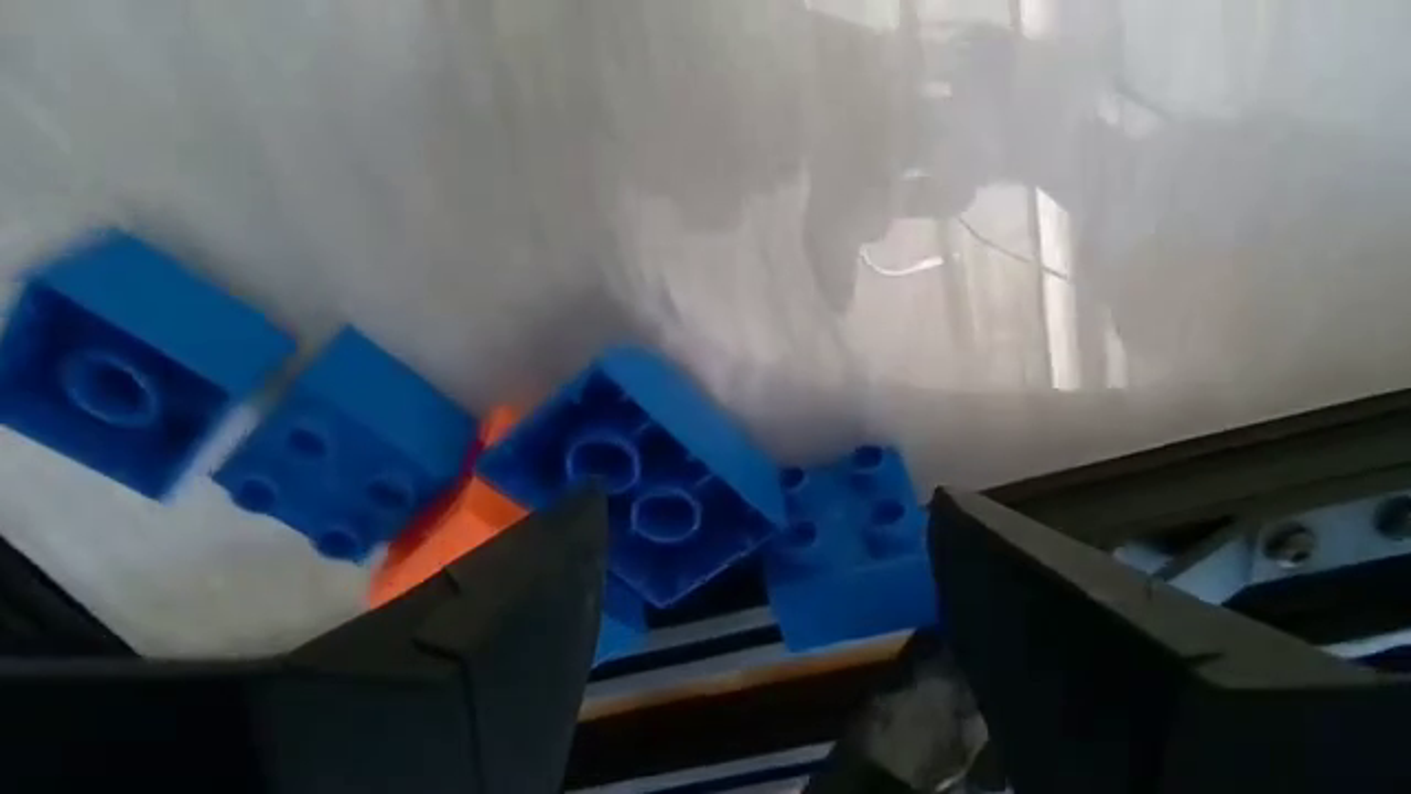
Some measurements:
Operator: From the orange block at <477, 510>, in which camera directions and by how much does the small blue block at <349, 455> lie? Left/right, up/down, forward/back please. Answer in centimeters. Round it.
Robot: 2 cm left / 1 cm up / 0 cm forward
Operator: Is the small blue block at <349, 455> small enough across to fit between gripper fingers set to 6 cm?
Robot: yes
